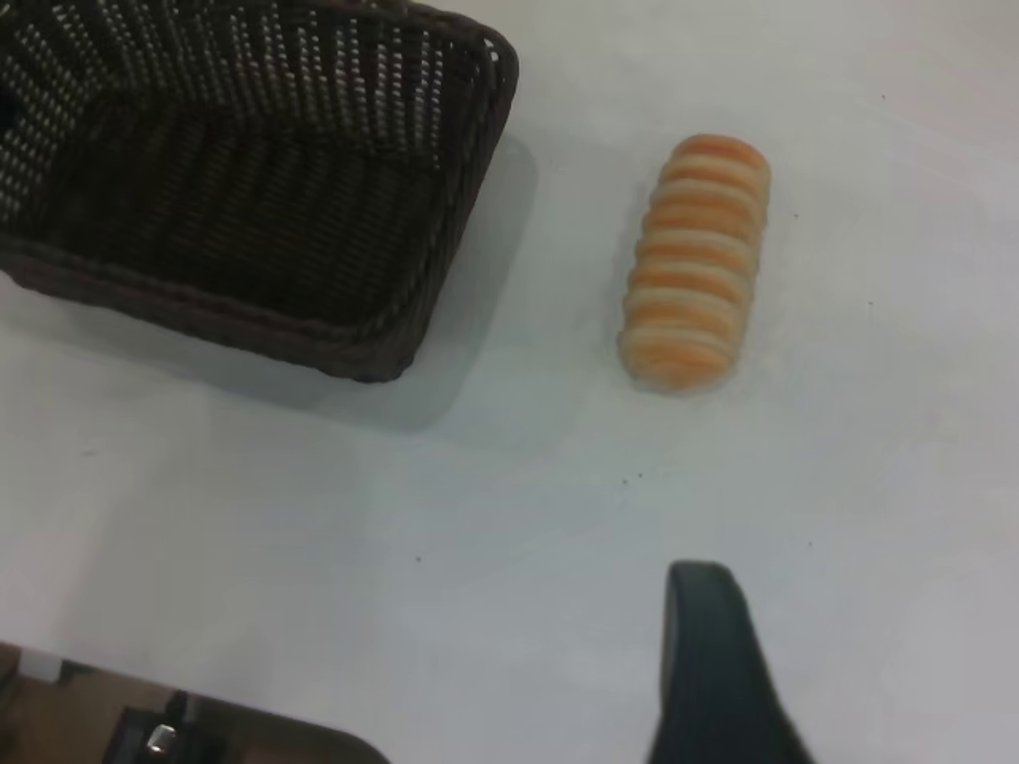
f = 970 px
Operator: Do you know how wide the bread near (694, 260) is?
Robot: Roughly 6.4 centimeters.
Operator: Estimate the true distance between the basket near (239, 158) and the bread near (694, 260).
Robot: Roughly 27.6 centimeters.
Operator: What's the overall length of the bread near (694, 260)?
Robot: Roughly 14.1 centimeters.
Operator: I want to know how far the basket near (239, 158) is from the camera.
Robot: Roughly 57.6 centimeters.
